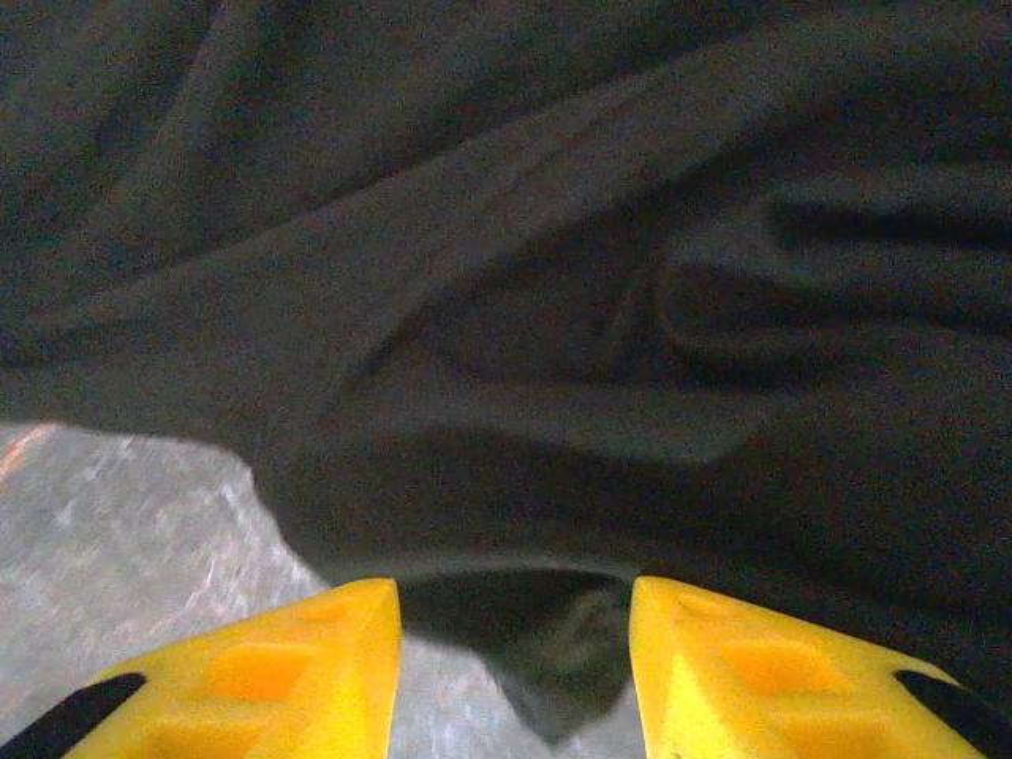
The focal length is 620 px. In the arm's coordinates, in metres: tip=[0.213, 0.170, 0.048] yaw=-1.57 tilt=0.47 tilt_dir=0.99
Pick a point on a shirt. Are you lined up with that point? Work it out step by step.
Shirt: pixel (506, 237)
Spot straight below the gripper: (554, 554)
Gap right in the picture: about -0.012 m
Gap up in the picture: about 0.055 m
Picture right, in the arm's axes = (cos(yaw), sin(yaw)) = (cos(-1.57), sin(-1.57)) = (0.001, -1.000)
Picture up, in the arm's axes = (-sin(yaw), cos(yaw)) = (1.000, 0.001)
Move = gap right * picture right + gap up * picture up = -0.012 * (0.001, -1.000) + 0.055 * (1.000, 0.001) = (0.055, 0.012) m
Goal = tip + move = (0.213, 0.170) + (0.055, 0.012) = (0.268, 0.182) m
Distance to move = sqrt(0.055^2 + 0.012^2) = 0.056 m
Lined up (within 0.02 m)? 0.056 >= 0.02, so no
